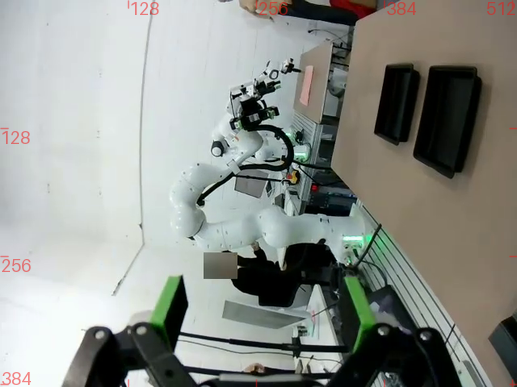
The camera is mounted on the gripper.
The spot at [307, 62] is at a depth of 235 cm.
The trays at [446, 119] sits 44 cm from the camera.
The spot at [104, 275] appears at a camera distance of 312 cm.
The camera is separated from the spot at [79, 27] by 268 cm.
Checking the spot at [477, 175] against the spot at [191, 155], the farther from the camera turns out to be the spot at [191, 155].
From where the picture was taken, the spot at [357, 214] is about 111 cm away.
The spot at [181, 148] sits 350 cm from the camera.
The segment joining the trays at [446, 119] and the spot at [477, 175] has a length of 14 cm.
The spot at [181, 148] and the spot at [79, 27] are 219 cm apart.
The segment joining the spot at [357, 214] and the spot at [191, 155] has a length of 281 cm.
